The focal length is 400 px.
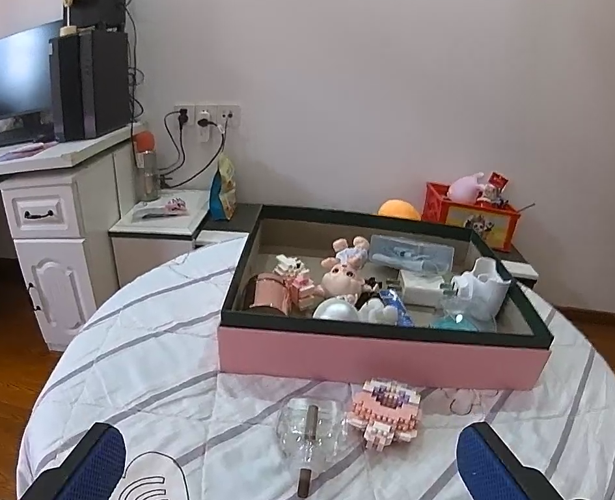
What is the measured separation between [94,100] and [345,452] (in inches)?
49.49

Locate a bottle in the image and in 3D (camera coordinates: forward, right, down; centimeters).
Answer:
[309,434], at (25.3, 0.2, 12.5)

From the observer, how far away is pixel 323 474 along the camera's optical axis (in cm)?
22.8

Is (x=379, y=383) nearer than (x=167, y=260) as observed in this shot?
Yes

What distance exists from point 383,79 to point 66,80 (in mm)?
1081

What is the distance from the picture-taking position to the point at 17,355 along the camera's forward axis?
119.9 cm

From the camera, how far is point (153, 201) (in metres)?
1.412

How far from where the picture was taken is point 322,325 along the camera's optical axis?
29.1 cm

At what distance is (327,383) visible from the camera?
307 millimetres

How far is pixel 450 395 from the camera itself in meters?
0.305

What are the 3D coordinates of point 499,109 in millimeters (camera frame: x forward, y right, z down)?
(1389, 751, -574)

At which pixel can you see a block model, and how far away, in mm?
[384,411], 257 mm

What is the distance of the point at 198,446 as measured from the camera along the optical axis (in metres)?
0.237

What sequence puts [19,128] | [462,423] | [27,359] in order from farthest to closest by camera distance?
1. [19,128]
2. [27,359]
3. [462,423]

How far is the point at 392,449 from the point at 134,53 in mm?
1570

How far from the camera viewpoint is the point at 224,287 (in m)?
0.424

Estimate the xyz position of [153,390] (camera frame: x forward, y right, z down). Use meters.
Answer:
(0.277, -0.118, 0.105)

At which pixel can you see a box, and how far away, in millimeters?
(382, 353), 298 millimeters

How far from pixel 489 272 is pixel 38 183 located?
114.7 centimetres

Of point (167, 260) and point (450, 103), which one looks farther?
point (450, 103)
